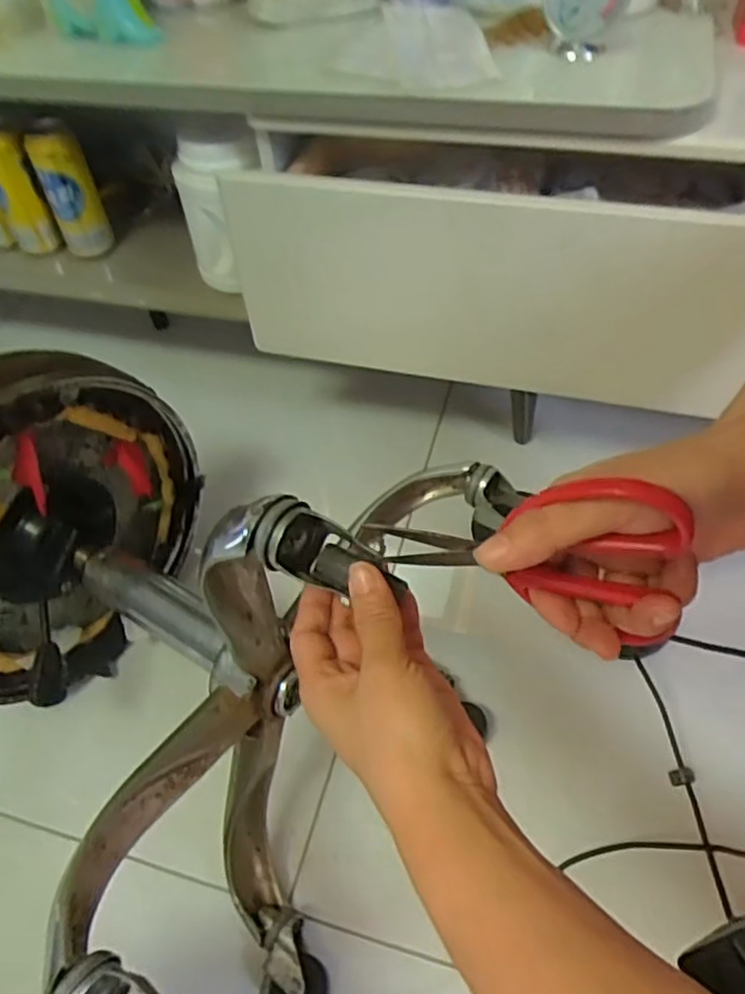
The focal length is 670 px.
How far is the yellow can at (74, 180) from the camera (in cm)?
86.8
